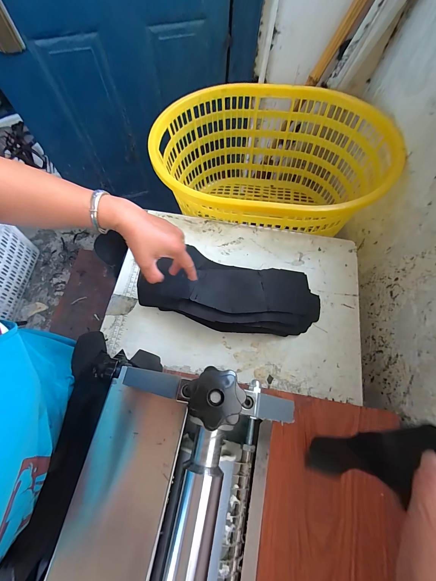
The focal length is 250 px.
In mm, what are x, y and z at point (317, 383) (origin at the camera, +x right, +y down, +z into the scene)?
(196, 184, 497)

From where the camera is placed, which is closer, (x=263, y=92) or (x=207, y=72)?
(x=263, y=92)

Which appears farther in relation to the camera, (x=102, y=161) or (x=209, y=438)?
(x=102, y=161)

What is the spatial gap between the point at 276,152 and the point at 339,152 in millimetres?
199

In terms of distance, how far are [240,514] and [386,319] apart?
499mm

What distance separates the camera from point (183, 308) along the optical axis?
491 mm

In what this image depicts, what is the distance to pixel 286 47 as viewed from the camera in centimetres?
82.0

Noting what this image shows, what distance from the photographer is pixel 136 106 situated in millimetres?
881

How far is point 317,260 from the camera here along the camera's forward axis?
59.4 centimetres

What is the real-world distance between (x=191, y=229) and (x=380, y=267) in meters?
0.479

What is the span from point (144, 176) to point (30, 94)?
0.431 m

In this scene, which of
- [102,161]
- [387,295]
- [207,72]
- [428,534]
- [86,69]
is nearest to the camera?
[428,534]

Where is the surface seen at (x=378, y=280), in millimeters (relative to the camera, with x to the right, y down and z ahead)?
(401, -25, 628)

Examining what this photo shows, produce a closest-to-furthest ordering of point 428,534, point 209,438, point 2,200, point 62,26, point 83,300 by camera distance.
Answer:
point 428,534 → point 209,438 → point 2,200 → point 62,26 → point 83,300

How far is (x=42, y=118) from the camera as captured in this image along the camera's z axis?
865mm

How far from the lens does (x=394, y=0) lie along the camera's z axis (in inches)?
23.95

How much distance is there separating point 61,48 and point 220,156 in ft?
1.755

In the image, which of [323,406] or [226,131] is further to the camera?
[226,131]

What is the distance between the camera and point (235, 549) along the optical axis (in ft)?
0.919

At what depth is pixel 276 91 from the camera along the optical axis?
0.737 meters

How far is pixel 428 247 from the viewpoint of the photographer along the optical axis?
480 millimetres

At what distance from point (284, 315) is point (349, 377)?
0.178m

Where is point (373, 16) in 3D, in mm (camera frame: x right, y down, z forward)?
(405, -715, 655)
